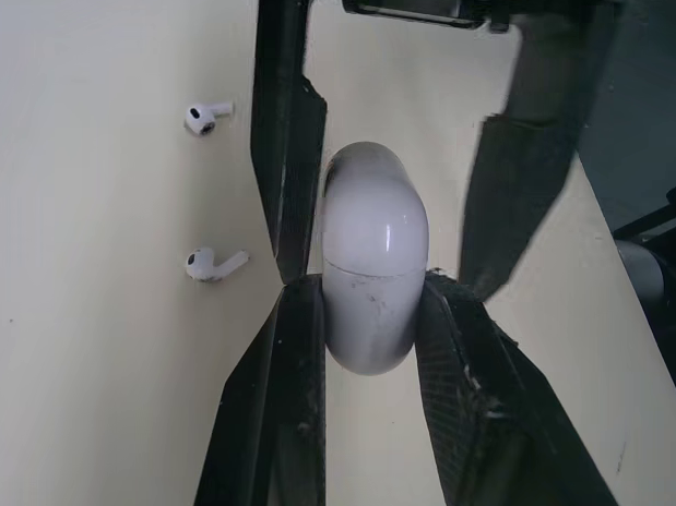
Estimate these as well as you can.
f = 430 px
<question>Is it more than 60mm from the camera to the point at (338, 351)? Yes or no?</question>
<answer>Yes</answer>
<question>Is it more than 32mm from the camera to the white earbud case at (375, 262)? Yes or no?</question>
<answer>Yes</answer>
<question>Is it more than 480mm from the camera to the point at (167, 318)? Yes or no?</question>
<answer>No</answer>
<question>Is it more than 84mm from the camera to the point at (85, 358)? Yes or no?</question>
<answer>Yes</answer>
